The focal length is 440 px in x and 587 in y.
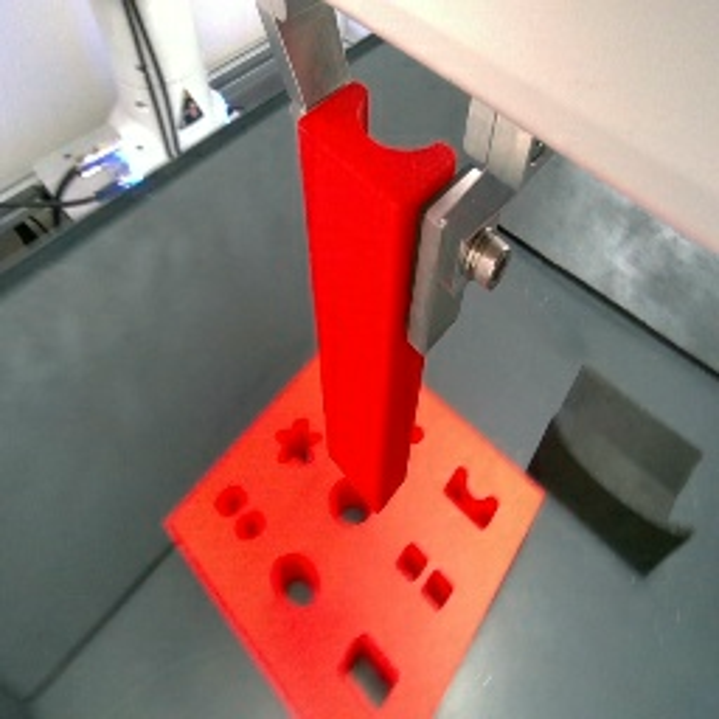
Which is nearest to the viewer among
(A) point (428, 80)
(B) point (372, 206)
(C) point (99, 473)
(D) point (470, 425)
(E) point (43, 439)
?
(B) point (372, 206)

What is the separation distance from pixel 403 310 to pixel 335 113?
4.8 centimetres

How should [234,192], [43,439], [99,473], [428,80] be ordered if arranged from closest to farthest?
[43,439], [99,473], [234,192], [428,80]

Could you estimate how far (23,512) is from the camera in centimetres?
34.0

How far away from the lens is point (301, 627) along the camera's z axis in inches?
12.89

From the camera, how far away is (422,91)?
0.561 meters

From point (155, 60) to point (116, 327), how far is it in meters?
0.251

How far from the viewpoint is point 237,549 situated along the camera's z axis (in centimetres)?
35.6

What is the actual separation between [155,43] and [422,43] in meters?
0.516

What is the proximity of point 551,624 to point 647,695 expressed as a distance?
0.076 meters

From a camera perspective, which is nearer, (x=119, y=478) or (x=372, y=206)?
(x=372, y=206)

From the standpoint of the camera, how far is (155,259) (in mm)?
393

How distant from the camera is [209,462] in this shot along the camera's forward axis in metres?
0.422

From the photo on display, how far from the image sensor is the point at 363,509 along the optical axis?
1.357 feet

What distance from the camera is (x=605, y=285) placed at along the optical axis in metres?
0.541

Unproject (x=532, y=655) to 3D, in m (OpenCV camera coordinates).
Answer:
(0.150, 0.183, 0.362)

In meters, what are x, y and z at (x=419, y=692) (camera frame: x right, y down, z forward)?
(0.048, 0.174, 0.307)

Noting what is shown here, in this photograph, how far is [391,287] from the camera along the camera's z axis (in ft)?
0.433

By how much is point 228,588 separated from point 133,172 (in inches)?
17.08

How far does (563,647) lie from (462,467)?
0.137 metres

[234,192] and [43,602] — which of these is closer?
[43,602]

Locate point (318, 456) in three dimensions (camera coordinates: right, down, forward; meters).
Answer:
(-0.029, 0.063, 0.395)

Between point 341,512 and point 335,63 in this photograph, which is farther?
point 341,512
